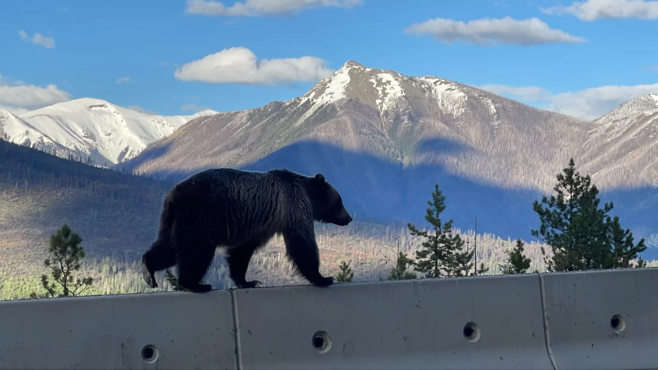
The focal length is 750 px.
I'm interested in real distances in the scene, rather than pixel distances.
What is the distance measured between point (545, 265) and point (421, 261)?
9296 millimetres

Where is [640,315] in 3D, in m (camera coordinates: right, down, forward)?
(3.45, 1.45, 8.34)

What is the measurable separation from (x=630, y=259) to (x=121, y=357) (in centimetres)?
2834

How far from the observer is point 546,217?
32.7 metres

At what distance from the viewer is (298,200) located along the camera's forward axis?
854cm

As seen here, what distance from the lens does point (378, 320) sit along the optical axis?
24.7ft

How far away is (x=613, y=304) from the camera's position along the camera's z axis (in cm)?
825

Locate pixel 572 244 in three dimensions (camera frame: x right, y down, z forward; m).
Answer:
(10.14, 2.48, 31.41)

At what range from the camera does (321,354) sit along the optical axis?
732cm

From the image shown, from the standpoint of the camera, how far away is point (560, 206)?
3250cm

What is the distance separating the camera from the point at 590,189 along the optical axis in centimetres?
3253

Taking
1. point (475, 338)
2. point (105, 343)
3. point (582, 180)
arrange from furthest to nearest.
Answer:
point (582, 180) → point (475, 338) → point (105, 343)

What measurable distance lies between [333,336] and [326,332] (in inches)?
3.3

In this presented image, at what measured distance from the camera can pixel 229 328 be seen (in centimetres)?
706

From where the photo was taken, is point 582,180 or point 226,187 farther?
point 582,180

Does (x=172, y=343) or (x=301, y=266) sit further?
(x=301, y=266)

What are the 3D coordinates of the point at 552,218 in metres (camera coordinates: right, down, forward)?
(9.68, 1.46, 32.62)

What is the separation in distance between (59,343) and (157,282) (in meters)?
1.91

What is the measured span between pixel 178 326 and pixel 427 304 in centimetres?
251

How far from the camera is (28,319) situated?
21.0 ft

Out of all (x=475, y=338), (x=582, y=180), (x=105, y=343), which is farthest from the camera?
(x=582, y=180)

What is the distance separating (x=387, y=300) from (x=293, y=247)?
49.7 inches
